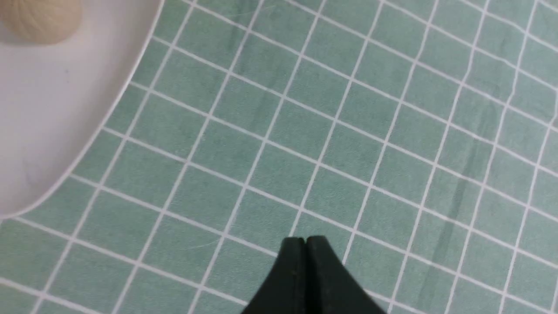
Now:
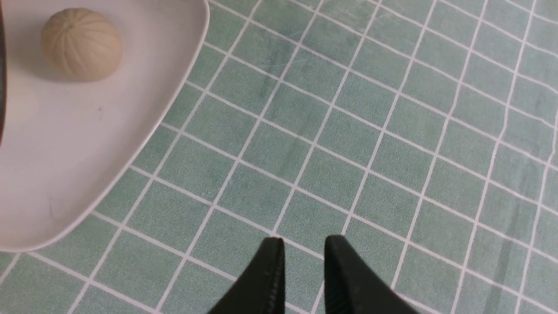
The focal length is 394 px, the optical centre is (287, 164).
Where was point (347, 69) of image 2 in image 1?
[316, 14]
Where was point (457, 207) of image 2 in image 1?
[418, 151]
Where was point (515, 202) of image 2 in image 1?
[473, 143]
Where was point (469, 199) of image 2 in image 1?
[430, 143]
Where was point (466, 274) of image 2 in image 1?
[423, 212]
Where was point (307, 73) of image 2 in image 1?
[274, 21]
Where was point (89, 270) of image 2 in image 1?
[71, 229]
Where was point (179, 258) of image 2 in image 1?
[157, 213]
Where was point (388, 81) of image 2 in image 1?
[357, 26]
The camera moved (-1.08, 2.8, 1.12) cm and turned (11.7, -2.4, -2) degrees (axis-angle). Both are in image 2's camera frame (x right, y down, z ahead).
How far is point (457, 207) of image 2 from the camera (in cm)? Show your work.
Same point in image 1: (418, 151)
Lens distortion: small
Without the rotation = (418, 151) rotated by (-11.7, 2.4, 2) degrees = (438, 238)
Parallax in y = 238 - 207 = 31 px
Pixels from centre = 238 - 164 = 74 px
Depth = (focal length × move down - pixels from centre × move ahead) / parallax = (394 × 2.8 - 74 × 1.12) / 31 = (1103.2 - 82.88) / 31 = 1020.32 / 31 = 32.9 cm
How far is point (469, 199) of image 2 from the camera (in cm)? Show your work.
Same point in image 1: (430, 143)
Lens distortion: small
Without the rotation = (430, 143) rotated by (-11.7, 2.4, 2) degrees = (450, 230)
Parallax in y = 230 - 199 = 31 px
Pixels from centre = 230 - 164 = 66 px
Depth = (focal length × move down - pixels from centre × move ahead) / parallax = (394 × 2.8 - 66 × 1.12) / 31 = (1103.2 - 73.92) / 31 = 1029.28 / 31 = 33.2 cm
